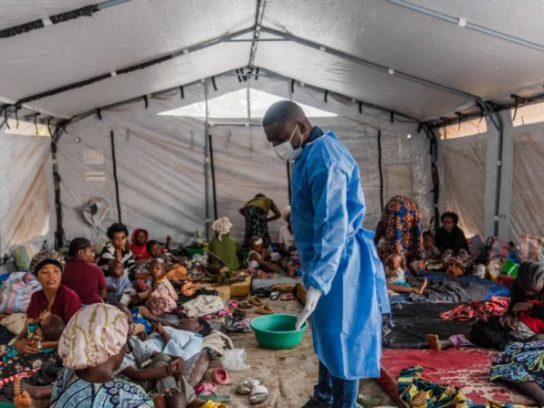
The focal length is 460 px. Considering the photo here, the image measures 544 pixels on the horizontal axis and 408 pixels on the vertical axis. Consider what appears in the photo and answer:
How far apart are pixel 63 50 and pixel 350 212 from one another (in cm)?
317

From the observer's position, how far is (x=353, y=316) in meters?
2.19

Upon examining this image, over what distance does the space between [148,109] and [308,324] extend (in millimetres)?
4771

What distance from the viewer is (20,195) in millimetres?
6117

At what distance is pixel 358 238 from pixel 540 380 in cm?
155

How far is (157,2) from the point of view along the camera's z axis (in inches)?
146

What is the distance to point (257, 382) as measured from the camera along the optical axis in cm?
303

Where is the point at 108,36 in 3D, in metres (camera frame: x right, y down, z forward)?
(-1.42, -1.46, 4.06)

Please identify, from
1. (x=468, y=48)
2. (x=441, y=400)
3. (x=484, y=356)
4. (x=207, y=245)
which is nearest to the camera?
(x=441, y=400)

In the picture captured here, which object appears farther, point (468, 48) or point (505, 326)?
point (468, 48)

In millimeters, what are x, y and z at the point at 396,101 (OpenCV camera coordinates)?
(1896, -1554, 6912)

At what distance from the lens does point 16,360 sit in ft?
9.89

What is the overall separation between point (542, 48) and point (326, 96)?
4.20 m

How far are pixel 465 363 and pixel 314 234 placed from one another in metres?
1.79

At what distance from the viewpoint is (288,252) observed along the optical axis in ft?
20.8

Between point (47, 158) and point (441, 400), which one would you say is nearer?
point (441, 400)

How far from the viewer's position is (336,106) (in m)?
7.65

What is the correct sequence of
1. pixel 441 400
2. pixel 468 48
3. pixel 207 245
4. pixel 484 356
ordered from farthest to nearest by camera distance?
1. pixel 207 245
2. pixel 468 48
3. pixel 484 356
4. pixel 441 400

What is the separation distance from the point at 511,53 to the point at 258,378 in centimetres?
343

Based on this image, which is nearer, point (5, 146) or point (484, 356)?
point (484, 356)

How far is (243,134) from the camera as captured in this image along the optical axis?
757 cm

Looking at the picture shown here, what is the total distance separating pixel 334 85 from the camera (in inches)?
275

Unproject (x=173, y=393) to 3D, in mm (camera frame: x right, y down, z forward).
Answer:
(-554, 1074, 2621)
